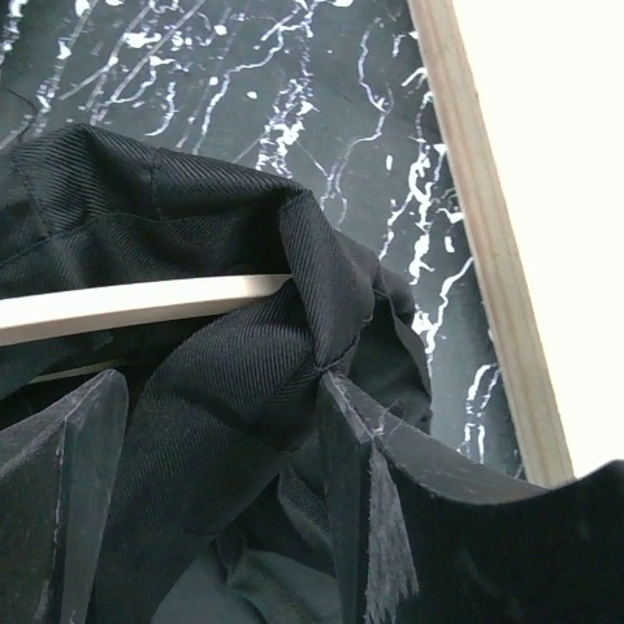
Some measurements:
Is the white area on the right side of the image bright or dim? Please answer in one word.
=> Bright
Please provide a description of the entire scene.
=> A black, ribbed fabric item lies bunched up on a dark surface with white, marble-like veining, and a pale, slender bar extends into its folds. Two dark gripper jaws reach in from the lower part of the view, with the fabric between and around them. A bright white area with a light brown, wood-like edge occupies the right side.
Which side of the fingers is the point at 325,280 on, and how far over in centimetres?
=> right by 2.9 centimeters
Distance from the end of the fingers to the point at 216,208, please. Report lengths in centimetres.
=> 4.6 centimeters
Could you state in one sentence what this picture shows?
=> The picture shows a gripper's dark jaws at a bunched black fabric item with a pale bar in its folds, resting on a dark surface with white veining.
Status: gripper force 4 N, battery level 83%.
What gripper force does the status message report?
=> The reported gripper force is 4 N.
